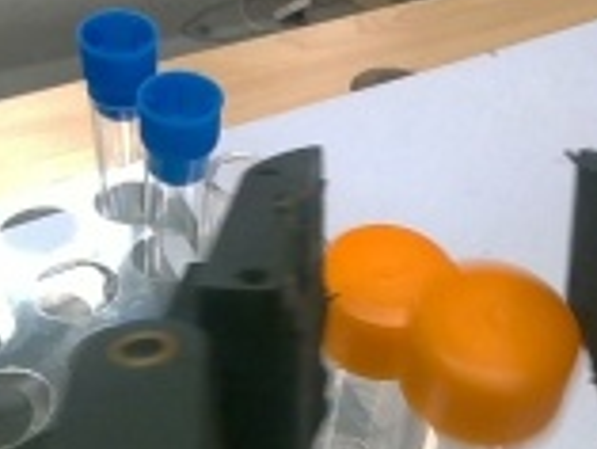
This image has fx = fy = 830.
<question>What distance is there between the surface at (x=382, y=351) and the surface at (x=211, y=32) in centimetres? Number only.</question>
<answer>187</answer>
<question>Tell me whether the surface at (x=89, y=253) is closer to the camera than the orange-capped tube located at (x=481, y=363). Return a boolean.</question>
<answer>False</answer>
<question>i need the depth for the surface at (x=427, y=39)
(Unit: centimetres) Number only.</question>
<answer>50</answer>
